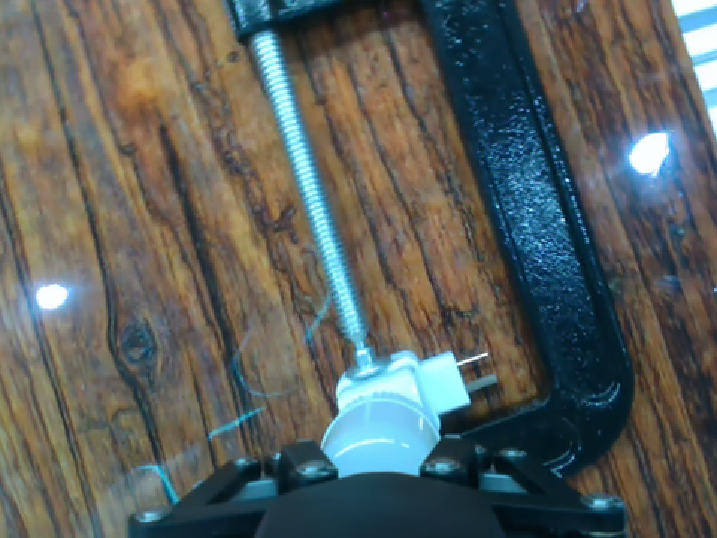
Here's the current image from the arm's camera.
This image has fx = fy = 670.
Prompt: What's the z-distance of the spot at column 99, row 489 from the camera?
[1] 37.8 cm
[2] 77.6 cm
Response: [1] 37.8 cm

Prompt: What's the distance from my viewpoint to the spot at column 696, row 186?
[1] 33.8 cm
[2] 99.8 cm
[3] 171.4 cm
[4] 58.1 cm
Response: [1] 33.8 cm

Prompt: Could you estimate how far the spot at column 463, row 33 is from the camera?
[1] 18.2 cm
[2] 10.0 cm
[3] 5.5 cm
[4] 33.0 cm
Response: [4] 33.0 cm

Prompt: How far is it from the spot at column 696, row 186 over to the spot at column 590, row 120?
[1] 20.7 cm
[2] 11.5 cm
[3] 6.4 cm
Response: [3] 6.4 cm

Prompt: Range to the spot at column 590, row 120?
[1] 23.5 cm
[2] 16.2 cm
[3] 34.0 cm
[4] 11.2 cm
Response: [3] 34.0 cm

